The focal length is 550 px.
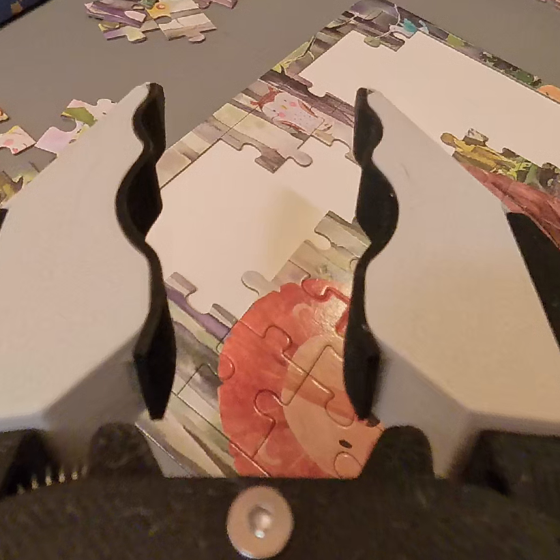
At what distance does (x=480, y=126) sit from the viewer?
297mm

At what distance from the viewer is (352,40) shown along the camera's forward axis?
315 mm

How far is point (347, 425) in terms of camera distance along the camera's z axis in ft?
0.667

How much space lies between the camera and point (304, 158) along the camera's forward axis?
0.260 meters

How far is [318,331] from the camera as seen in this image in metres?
0.217

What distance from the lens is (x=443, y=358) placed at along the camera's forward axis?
2.92 inches

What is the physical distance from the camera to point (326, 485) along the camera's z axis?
60mm

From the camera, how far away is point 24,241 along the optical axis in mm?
87

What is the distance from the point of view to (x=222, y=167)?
0.810 ft
